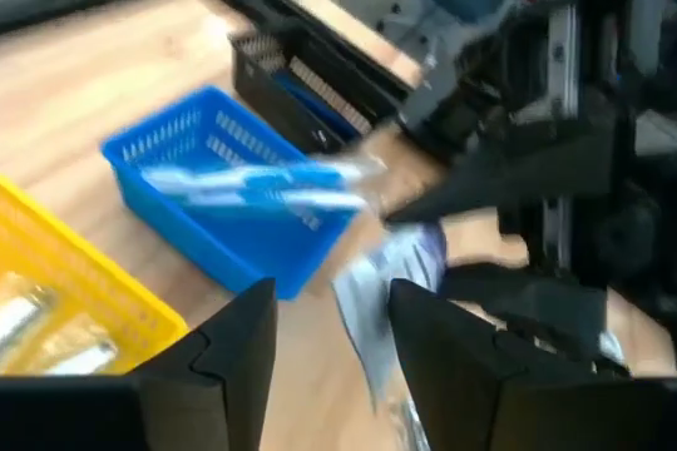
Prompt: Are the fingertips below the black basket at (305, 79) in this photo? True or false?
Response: True

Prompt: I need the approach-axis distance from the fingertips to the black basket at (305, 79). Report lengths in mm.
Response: 397

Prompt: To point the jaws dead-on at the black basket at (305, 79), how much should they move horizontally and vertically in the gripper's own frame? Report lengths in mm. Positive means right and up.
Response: [-5, 58]

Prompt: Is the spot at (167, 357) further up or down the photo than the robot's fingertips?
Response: Down

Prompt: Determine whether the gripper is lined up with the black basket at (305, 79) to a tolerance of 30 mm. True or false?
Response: False

